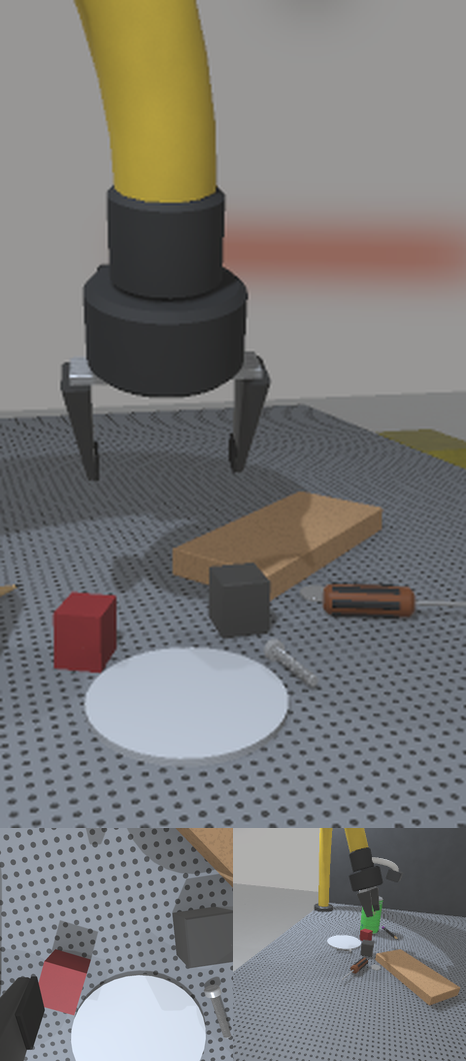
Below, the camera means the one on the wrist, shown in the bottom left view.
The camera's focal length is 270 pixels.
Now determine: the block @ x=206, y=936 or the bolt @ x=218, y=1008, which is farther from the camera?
bolt
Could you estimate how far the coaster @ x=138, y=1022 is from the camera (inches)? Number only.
8.0
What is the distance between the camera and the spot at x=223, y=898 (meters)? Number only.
0.189
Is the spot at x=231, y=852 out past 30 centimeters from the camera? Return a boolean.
false
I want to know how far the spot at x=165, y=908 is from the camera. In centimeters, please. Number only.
19.0
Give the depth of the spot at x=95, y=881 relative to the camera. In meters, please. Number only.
0.186
